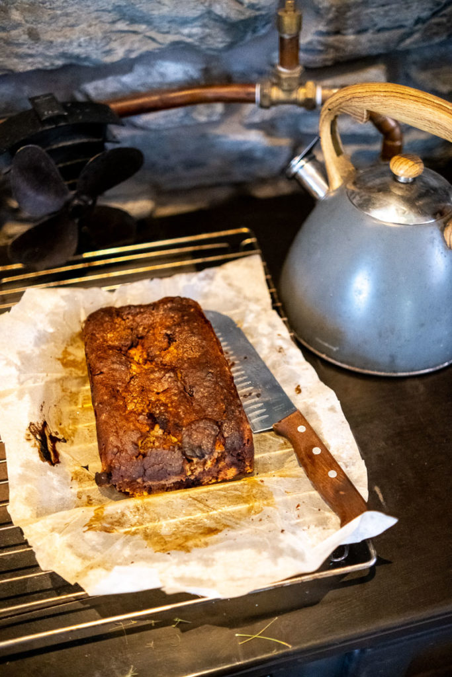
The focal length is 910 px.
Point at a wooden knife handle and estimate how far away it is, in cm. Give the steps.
Pixel: (321, 468)
Opposite edges: (286, 416), (356, 516)
Span in pixels = √((356 − 286)² + (516 − 416)²) = 122 px
True span ≈ 11.6 cm
Distance = focal length × true span ÷ span in pixels = 910 × 11.6 ÷ 122 = 86.5 cm
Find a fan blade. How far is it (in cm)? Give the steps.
Pixel: (36, 182)
Opposite edges: (23, 146), (49, 213)
Span in pixels = √((49 − 23)² + (213 − 146)²) = 72 px
True span ≈ 7.8 cm
Distance = focal length × true span ÷ span in pixels = 910 × 7.8 ÷ 72 = 98.6 cm
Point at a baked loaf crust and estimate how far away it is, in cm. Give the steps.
Pixel: (164, 398)
Opposite edges: (130, 306), (194, 484)
Span in pixels = √((194 − 130)² + (484 − 306)²) = 189 px
True span ≈ 18.7 cm
Distance = focal length × true span ÷ span in pixels = 910 × 18.7 ÷ 189 = 90.0 cm
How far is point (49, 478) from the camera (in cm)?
87.6
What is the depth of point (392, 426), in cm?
94.6
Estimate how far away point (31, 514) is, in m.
0.842
